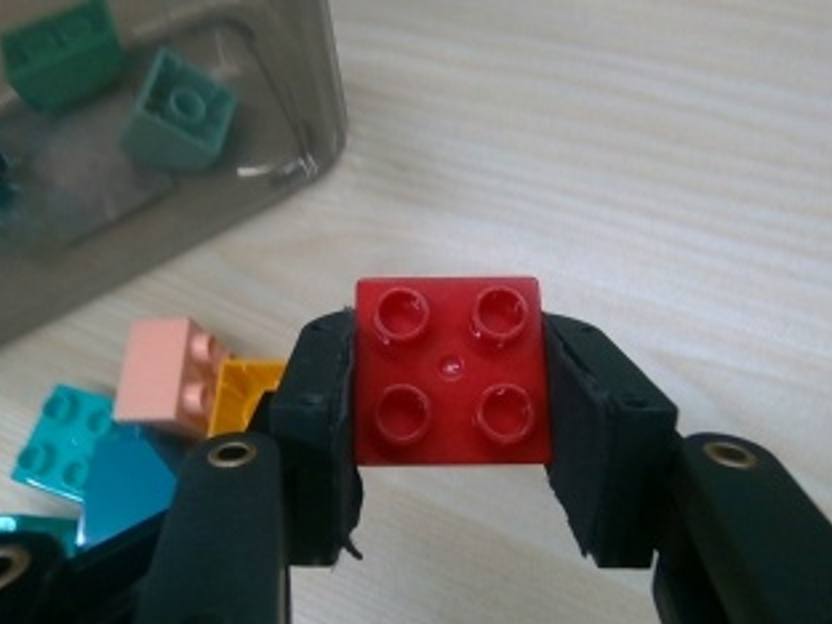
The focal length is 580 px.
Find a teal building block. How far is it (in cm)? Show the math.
Pixel: (174, 134)
Edges: (159, 167), (202, 72)
Apparent size = √((202 - 159)² + (167 - 72)²) = 104 px
True size ≈ 4.1 cm
Depth = focal length × true size / apparent size = 580 × 4.1 / 104 = 22.9 cm
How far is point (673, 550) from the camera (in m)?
0.07
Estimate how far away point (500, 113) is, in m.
0.23
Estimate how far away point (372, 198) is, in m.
0.22
